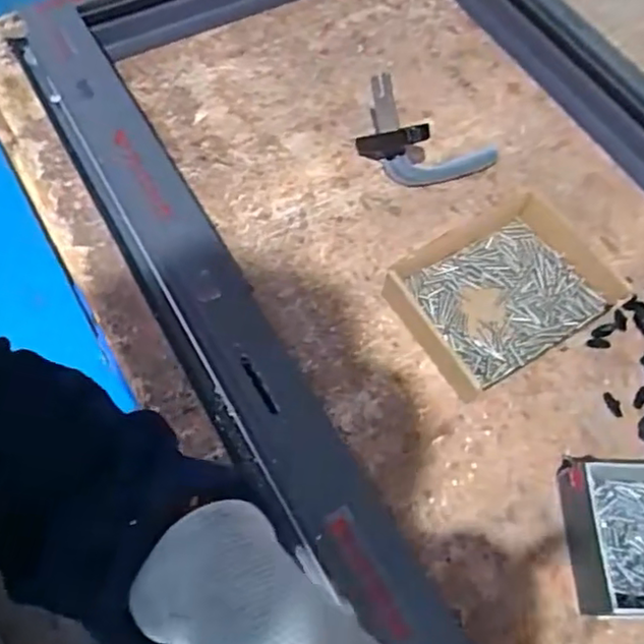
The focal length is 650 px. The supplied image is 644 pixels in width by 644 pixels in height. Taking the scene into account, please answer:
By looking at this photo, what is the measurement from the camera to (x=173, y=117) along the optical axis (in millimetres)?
674

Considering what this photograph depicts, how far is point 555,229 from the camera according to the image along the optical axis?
626mm

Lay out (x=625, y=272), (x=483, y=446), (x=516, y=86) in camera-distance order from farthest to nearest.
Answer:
(x=516, y=86)
(x=625, y=272)
(x=483, y=446)

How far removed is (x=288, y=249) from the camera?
616 mm

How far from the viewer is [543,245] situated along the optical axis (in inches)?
24.57

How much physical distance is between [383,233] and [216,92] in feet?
0.815

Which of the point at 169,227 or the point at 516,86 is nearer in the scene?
the point at 169,227

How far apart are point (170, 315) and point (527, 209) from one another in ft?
1.157

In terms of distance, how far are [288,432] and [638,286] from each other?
1.225ft

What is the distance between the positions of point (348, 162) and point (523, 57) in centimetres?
25.8

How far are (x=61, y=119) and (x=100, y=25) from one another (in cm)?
12.2

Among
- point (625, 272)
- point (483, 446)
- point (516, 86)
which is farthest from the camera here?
point (516, 86)

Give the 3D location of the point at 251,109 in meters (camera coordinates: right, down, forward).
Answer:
(-0.076, -0.230, 0.692)

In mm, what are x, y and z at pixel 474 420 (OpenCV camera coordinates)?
(127, 82, 558)

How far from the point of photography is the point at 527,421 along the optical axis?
56.2 cm

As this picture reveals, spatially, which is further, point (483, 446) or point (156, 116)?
point (156, 116)

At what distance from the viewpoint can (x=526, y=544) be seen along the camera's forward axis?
51.8cm

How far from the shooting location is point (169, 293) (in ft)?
1.808

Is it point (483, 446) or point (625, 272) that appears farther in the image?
point (625, 272)

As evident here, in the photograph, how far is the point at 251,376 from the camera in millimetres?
490

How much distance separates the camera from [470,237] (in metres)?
0.627

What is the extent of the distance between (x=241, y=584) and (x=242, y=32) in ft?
2.232

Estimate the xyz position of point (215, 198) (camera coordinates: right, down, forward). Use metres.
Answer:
(-0.105, -0.121, 0.635)
